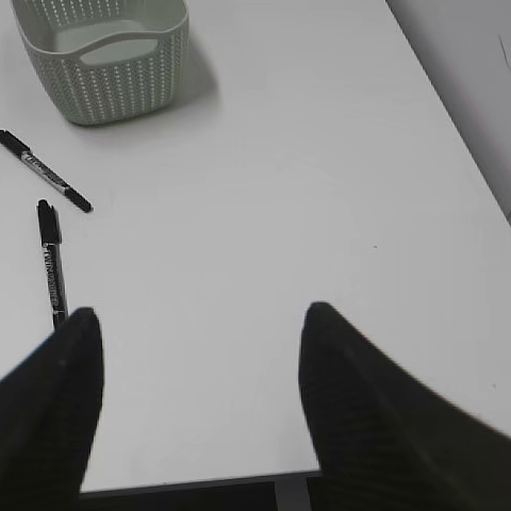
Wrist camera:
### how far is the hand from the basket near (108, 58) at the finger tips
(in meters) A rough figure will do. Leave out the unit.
0.43

